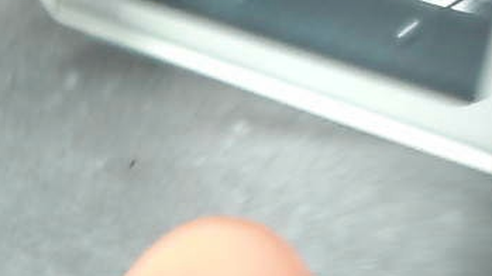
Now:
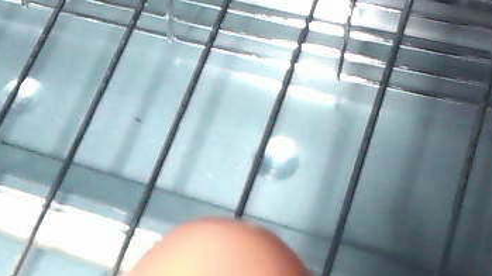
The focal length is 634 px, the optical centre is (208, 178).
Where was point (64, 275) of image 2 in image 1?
[271, 93]
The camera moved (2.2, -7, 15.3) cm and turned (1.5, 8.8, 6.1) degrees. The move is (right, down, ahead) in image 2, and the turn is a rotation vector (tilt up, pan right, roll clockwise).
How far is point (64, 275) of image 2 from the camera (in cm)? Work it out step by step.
Match in image 1: (271, 93)
Lens distortion: small
With the camera's turn undone = (271, 93) rotated by (-1.5, -8.8, -6.1) degrees = (165, 109)
Shift in y = 109 − 275 = -166 px
Pixels from centre = 109 − 178 = -69 px
Depth = (focal length × move down − pixels from centre × move ahead) ÷ shift = (634 × (-7) − (-69) × 15.3) ÷ (-166) = (-4438 − (-1055.7)) ÷ (-166) = -3382.3 ÷ (-166) = 20.4 cm
